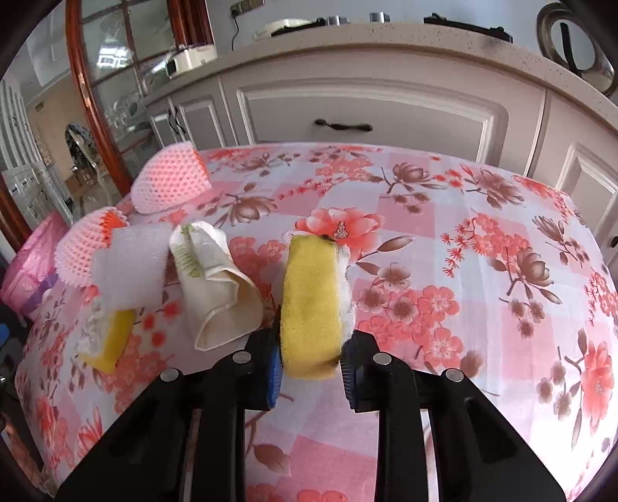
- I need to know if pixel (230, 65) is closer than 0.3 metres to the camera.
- No.
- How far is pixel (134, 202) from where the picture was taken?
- Approx. 0.254 metres.
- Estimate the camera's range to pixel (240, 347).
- Approx. 0.140 metres.
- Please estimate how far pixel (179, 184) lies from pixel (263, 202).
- Approx. 0.111 metres.
